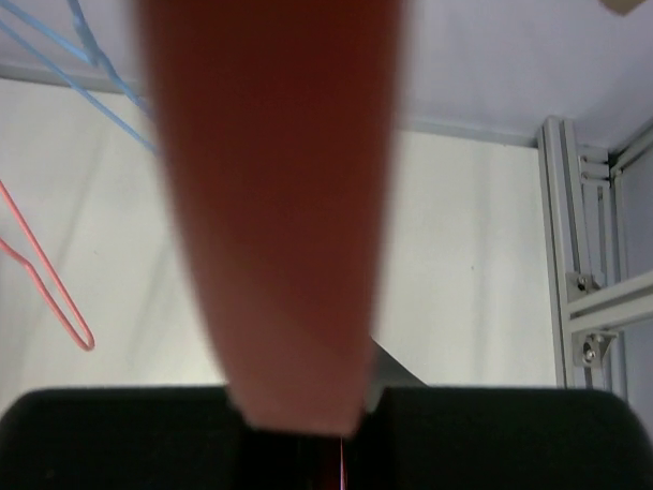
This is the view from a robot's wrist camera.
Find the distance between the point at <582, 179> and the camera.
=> The depth is 637 millimeters.
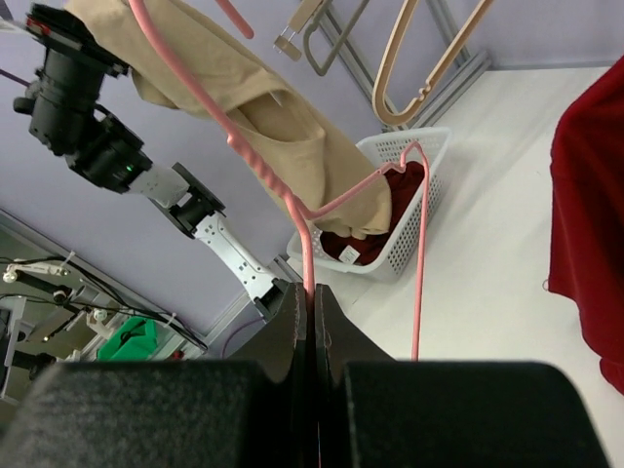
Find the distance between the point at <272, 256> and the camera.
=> The depth is 1003 millimeters.
